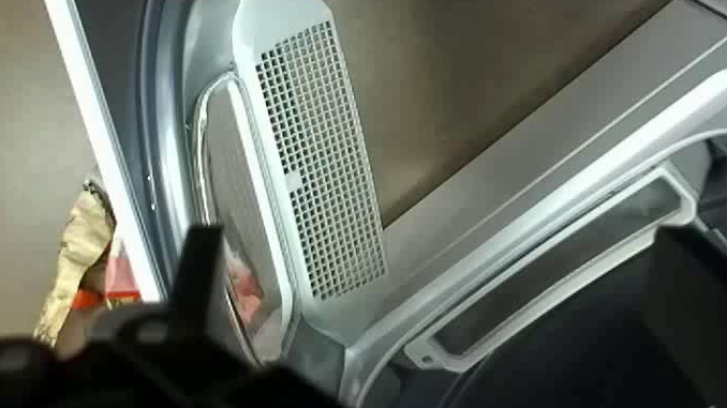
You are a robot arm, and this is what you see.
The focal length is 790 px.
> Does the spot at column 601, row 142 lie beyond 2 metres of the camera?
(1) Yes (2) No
(2)
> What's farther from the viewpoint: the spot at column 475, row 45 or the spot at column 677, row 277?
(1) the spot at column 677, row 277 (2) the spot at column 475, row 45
(2)
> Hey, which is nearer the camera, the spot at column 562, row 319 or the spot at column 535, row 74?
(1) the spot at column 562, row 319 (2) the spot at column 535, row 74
(1)
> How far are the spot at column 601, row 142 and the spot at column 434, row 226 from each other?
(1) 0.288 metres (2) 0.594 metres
(1)
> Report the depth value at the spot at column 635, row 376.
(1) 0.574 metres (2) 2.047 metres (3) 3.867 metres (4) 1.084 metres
(4)
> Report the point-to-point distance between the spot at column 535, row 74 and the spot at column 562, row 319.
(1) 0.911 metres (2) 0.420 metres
(2)
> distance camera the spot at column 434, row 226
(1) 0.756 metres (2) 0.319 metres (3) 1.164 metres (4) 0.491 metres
(3)
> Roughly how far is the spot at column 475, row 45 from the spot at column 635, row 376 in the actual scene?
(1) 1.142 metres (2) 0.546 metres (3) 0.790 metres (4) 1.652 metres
(2)
